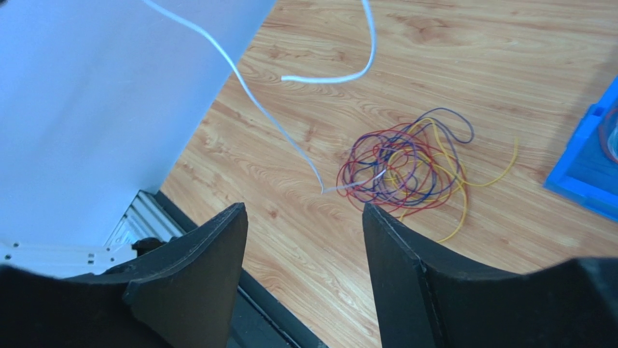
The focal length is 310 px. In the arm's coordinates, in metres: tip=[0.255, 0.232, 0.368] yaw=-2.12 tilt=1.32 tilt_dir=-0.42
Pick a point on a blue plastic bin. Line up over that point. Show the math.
Blue plastic bin: pixel (569, 182)
Going straight down, the gripper lands at: (421, 273)
Error right in the picture ≈ 0.181 m
Error up in the picture ≈ 0.083 m
Picture right, in the arm's axes = (cos(yaw), sin(yaw)) = (cos(-2.12), sin(-2.12)) = (-0.522, -0.853)
Picture up, in the arm's axes = (-sin(yaw), cos(yaw)) = (0.853, -0.522)
Move = error right * picture right + error up * picture up = 0.181 * (-0.522, -0.853) + 0.083 * (0.853, -0.522) = (-0.024, -0.198) m
Goal = tip + move = (0.255, 0.232) + (-0.024, -0.198) = (0.231, 0.034) m
Distance to move = sqrt((-0.024)^2 + (-0.198)^2) = 0.199 m
Already lined up (within 0.02 m)? 0.199 >= 0.02, so no
